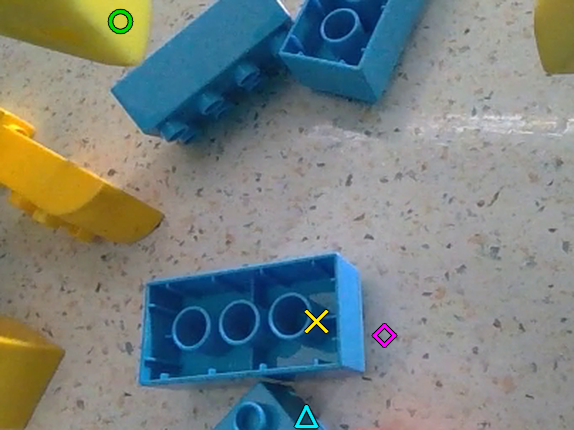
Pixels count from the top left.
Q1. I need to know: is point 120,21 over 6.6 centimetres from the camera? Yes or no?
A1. Yes

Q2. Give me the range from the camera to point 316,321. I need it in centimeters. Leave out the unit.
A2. 15.0

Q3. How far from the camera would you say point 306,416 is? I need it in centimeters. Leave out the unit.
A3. 15.4

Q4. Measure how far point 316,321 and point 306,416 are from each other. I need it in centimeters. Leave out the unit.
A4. 2.9

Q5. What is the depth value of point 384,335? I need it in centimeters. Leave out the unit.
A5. 16.1

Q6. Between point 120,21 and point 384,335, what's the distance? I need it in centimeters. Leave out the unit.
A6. 11.2

